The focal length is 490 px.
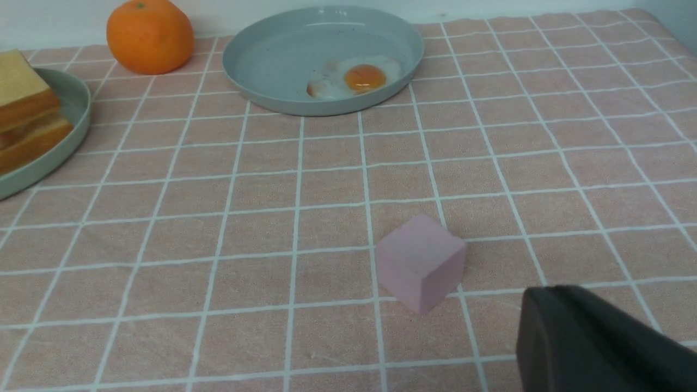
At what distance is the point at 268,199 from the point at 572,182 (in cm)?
20.9

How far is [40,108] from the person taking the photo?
368 mm

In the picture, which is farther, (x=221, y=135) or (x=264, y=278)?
(x=221, y=135)

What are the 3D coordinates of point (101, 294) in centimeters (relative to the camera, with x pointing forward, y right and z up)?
(28.9, -15.0, -5.2)

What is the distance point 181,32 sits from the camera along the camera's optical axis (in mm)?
463

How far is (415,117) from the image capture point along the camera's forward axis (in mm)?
405

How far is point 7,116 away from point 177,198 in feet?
0.459

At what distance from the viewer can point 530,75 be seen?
1.451 ft

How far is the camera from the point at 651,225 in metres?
0.307

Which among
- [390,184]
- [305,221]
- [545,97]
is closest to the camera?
[305,221]

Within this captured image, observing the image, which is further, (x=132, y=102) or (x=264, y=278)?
(x=132, y=102)

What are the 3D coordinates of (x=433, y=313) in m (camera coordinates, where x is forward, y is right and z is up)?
(0.269, 0.040, -0.059)

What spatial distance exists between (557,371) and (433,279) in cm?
16.9

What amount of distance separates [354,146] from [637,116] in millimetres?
223

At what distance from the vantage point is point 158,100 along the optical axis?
444 millimetres

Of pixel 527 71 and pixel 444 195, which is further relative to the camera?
pixel 527 71

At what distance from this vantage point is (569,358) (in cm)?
8.5

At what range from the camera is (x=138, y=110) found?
0.433 meters

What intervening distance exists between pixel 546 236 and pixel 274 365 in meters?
0.179

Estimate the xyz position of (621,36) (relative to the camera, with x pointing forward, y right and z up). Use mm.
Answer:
(487, 256, 166)

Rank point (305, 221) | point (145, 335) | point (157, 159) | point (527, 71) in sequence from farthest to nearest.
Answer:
point (527, 71) → point (157, 159) → point (305, 221) → point (145, 335)

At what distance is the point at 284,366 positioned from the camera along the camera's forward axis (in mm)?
251

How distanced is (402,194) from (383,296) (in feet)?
0.284
